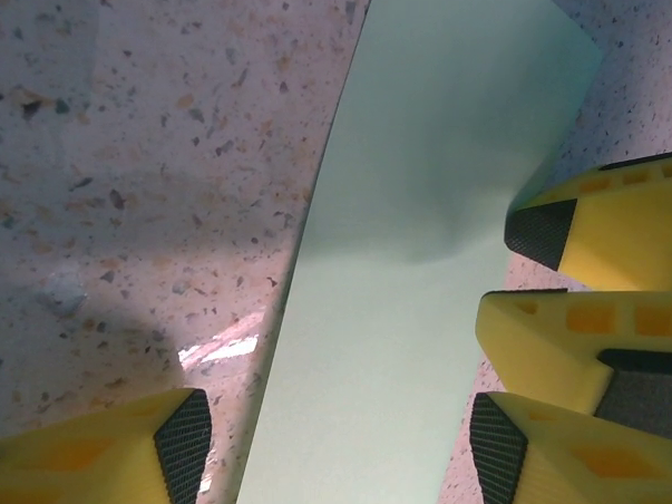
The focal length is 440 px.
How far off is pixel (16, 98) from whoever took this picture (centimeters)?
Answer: Roughly 6.5 cm.
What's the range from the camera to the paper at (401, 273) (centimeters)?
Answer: Around 13.1 cm.
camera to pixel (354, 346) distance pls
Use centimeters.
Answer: About 12.9 cm from the camera.
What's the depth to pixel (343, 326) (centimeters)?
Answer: Estimated at 12.3 cm.
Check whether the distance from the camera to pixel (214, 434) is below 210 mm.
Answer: Yes.
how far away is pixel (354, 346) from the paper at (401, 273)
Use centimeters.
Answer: ~2.6 cm
